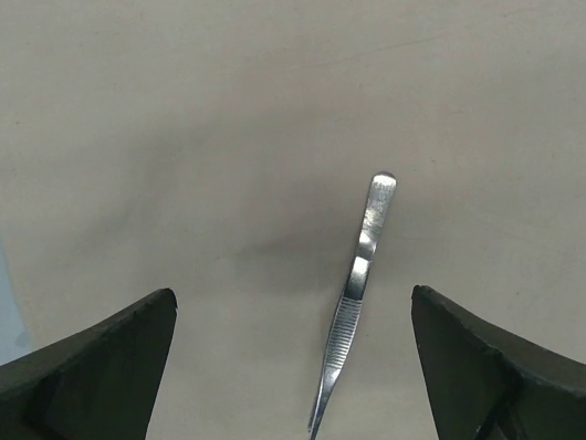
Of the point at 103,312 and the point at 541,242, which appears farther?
the point at 103,312

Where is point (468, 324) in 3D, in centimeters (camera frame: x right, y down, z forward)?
(4.3, 2.6, 10.2)

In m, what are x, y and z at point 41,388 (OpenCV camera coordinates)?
(-0.043, 0.029, 0.076)

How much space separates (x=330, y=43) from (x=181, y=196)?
0.304 ft

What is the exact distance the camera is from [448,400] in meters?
0.109

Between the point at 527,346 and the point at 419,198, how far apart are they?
104mm

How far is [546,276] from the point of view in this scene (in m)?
0.187

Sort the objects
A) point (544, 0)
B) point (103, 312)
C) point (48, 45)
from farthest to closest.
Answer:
point (103, 312), point (48, 45), point (544, 0)

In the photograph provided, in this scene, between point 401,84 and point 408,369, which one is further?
point 408,369

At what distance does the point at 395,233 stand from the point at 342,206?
27mm

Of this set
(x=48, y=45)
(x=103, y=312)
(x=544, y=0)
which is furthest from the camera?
(x=103, y=312)

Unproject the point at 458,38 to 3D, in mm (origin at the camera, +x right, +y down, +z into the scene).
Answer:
(67, -74, 171)

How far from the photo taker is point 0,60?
0.637ft

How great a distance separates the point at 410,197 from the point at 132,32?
0.138 m

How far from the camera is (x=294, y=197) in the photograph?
192 mm

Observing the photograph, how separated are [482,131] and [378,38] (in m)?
0.058

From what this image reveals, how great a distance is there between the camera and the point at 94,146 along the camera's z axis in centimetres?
19.8

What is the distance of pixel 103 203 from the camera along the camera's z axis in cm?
20.3

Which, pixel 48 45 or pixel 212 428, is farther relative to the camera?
pixel 212 428

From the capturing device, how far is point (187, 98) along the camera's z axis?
0.619 ft

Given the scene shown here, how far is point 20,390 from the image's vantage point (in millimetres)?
72

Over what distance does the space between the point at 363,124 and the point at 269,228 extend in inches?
2.44

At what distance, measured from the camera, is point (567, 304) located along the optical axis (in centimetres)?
18.8
